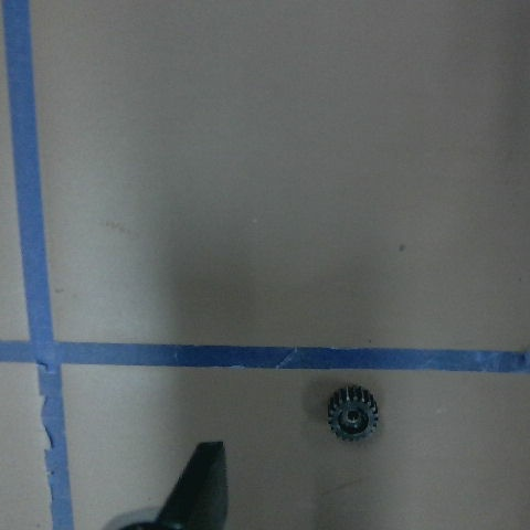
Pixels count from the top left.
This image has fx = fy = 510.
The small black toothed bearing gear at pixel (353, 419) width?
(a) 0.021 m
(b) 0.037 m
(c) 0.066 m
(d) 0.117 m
a
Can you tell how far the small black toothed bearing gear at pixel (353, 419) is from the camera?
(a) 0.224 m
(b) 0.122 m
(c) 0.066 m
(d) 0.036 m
a
